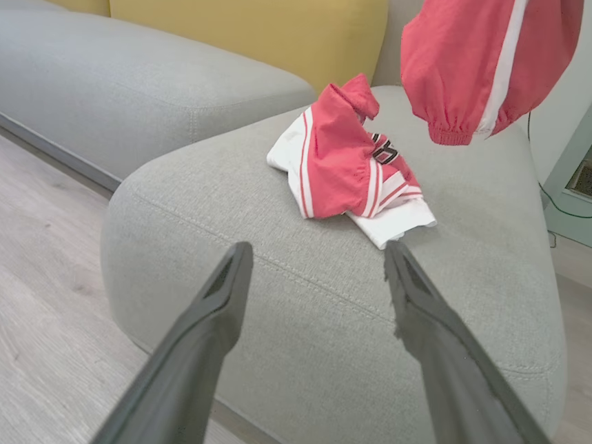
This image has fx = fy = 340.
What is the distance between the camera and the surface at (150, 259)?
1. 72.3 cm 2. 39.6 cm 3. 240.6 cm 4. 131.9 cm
2
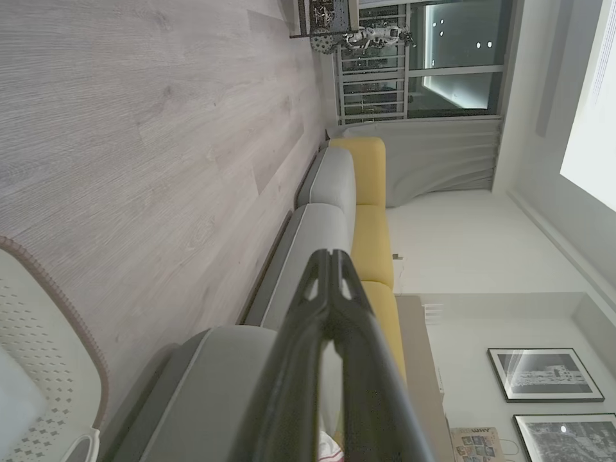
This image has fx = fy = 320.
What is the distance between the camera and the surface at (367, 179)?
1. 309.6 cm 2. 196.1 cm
1
